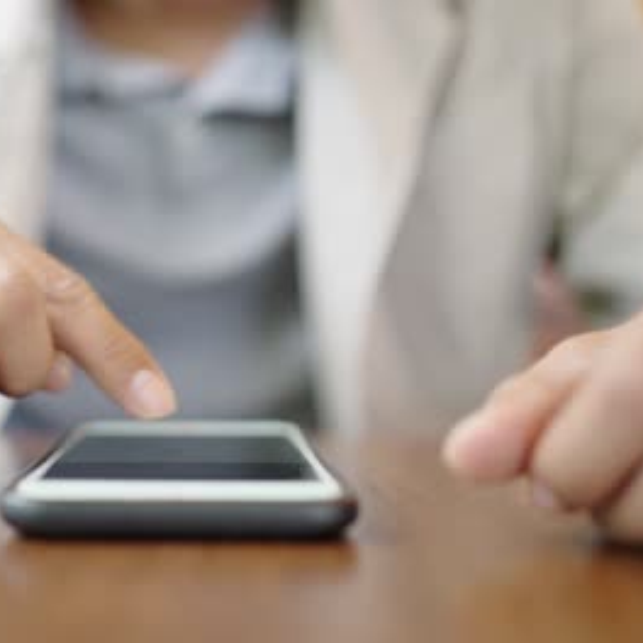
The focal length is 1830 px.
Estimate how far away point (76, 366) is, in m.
0.440
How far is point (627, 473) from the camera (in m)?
0.364
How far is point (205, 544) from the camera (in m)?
0.366
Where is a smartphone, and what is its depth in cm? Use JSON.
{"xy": [181, 483], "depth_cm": 37.9}
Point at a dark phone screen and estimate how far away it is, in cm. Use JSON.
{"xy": [181, 459], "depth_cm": 41.4}
